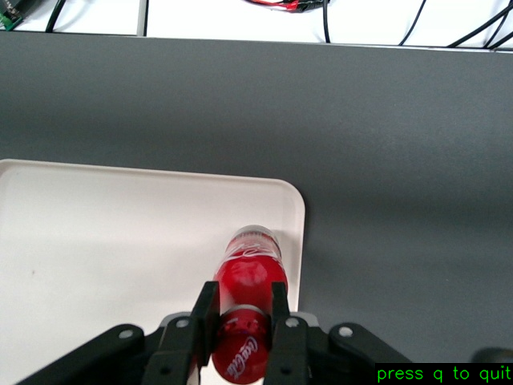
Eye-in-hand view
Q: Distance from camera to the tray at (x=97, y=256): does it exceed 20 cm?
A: Yes
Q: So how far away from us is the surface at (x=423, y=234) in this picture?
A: Its depth is about 34.5 cm.
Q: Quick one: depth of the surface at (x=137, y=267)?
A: Somewhere near 35.2 cm.
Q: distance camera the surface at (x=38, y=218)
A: Around 35.9 cm.
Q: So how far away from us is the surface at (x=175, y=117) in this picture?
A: Depth: 36.2 cm.
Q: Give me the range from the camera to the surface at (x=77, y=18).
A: Roughly 38.7 cm.
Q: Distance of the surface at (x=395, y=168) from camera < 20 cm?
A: No
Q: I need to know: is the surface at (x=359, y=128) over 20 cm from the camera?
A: Yes
